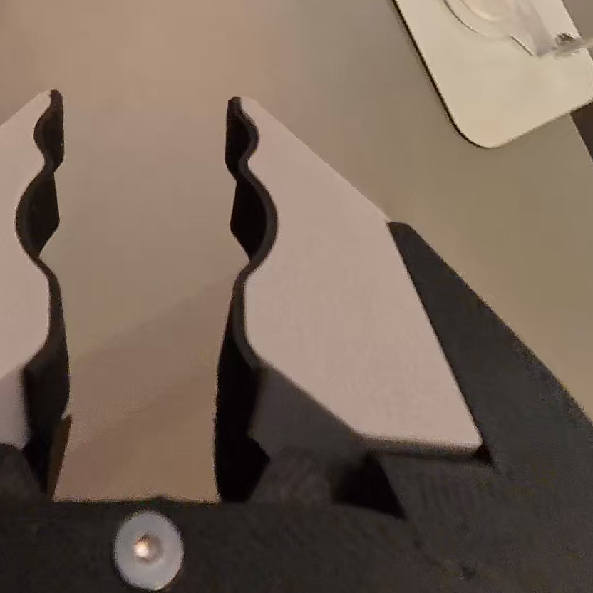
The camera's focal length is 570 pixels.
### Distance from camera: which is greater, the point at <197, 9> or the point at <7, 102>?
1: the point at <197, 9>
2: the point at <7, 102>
1

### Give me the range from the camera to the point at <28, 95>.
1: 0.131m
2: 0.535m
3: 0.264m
3

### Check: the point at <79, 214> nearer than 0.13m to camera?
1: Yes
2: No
2

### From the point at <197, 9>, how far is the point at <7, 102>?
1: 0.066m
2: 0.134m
2

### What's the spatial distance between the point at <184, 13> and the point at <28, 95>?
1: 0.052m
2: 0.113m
2

